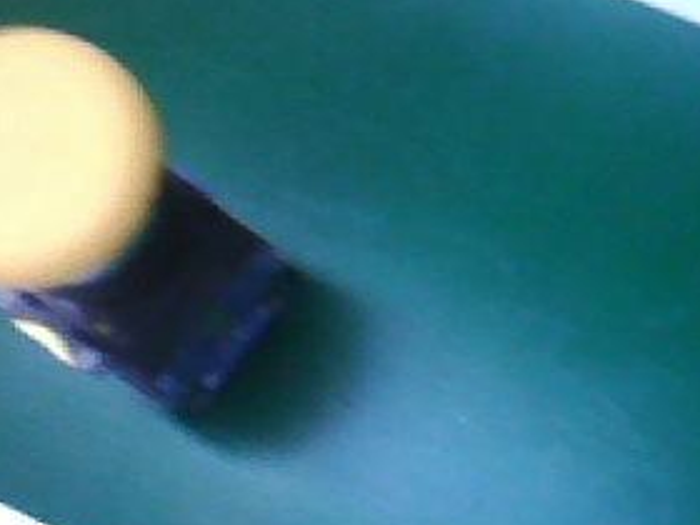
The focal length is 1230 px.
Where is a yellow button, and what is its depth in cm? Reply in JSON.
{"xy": [23, 151], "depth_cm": 17.2}
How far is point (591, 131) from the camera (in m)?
0.26
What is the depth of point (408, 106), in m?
0.26
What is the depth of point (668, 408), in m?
0.24
